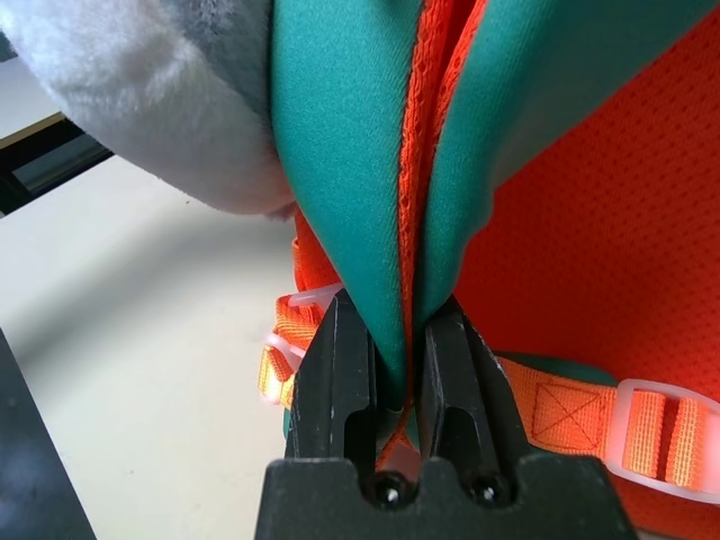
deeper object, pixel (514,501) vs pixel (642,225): pixel (642,225)
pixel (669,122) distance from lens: 4.9 in
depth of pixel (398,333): 3.9 in
